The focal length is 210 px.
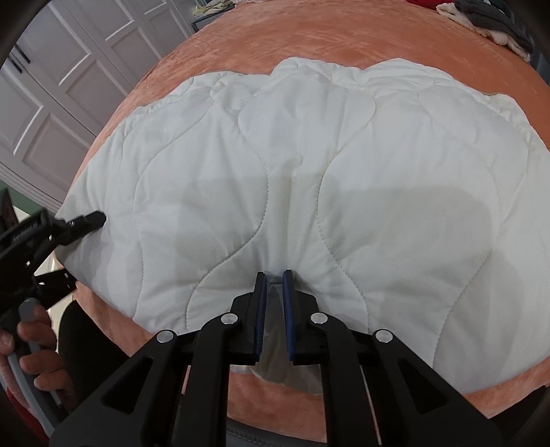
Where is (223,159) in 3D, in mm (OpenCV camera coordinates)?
(-33, -40, 127)

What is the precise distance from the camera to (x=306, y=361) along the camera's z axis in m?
0.063

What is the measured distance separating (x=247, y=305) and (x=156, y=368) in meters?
0.049

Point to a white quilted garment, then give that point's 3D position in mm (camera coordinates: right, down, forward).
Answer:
(309, 165), at (20, -33, 117)

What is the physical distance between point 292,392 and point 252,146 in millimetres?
165

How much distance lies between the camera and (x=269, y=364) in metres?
0.096

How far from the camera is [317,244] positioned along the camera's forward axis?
0.110 meters

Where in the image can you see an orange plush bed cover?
(309, 38)

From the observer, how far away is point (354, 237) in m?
0.106

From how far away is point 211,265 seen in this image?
11.7cm

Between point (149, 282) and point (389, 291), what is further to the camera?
point (149, 282)

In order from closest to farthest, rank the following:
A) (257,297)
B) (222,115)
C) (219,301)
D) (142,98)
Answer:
(257,297)
(219,301)
(222,115)
(142,98)

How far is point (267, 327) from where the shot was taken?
0.103 m

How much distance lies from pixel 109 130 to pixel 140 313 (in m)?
0.474

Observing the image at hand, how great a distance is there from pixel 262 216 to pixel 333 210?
0.127 feet

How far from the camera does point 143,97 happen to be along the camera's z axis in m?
0.361

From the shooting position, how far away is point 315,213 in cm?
11.1

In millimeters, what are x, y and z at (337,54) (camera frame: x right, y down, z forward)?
(93, -257, 237)

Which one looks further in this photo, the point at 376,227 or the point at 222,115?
the point at 222,115
